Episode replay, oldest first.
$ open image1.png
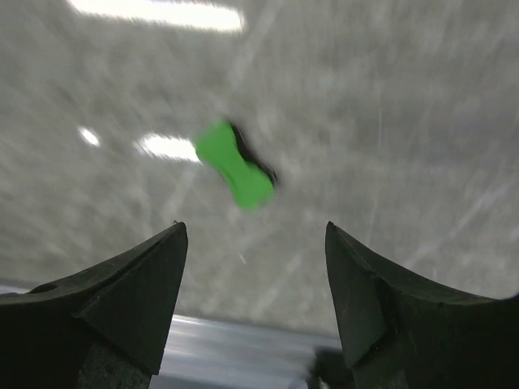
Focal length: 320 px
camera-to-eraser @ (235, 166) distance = 257 mm
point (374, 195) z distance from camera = 276 mm
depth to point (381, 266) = 96 mm
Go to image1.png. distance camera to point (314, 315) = 327 mm
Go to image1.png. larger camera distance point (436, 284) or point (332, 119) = point (332, 119)
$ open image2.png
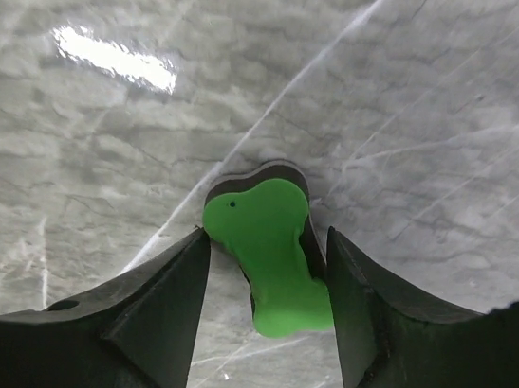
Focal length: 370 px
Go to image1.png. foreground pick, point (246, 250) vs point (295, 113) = point (295, 113)
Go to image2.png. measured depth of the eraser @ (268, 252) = 134 mm
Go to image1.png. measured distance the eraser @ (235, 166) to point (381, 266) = 177 mm
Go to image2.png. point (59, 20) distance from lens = 115 mm
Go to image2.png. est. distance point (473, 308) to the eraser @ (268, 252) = 115 mm
